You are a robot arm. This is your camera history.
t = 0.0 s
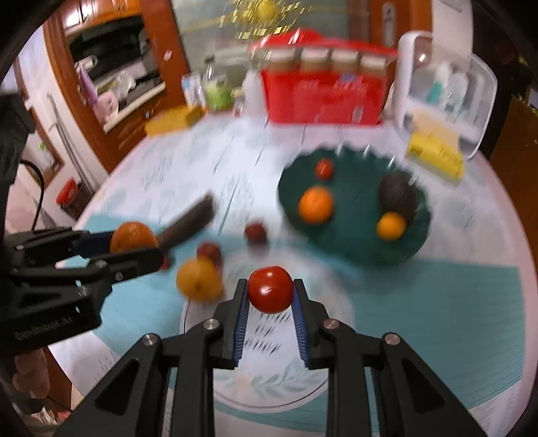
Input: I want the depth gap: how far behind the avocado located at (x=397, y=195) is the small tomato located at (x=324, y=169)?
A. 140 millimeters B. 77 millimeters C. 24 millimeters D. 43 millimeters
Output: B.
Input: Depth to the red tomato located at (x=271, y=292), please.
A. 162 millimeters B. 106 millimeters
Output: B.
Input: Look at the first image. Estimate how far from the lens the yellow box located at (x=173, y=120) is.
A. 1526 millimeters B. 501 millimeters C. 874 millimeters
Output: B.
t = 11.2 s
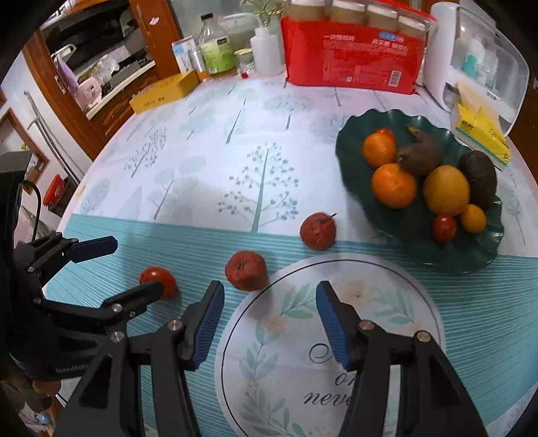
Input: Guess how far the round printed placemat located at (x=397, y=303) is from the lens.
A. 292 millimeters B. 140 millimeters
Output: B.
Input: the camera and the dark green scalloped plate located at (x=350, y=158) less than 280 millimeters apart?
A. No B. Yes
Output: B.
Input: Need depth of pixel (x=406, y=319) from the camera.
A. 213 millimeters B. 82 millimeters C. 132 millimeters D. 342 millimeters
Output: C.
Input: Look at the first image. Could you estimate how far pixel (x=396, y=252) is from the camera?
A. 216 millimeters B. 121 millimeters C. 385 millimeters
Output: A.
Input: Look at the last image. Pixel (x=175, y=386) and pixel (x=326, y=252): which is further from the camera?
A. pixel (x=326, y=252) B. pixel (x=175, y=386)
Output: A.
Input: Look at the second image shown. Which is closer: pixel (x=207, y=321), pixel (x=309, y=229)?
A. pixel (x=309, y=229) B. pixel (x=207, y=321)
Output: B.
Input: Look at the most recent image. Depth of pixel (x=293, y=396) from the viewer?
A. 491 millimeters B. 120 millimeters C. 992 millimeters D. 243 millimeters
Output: B.
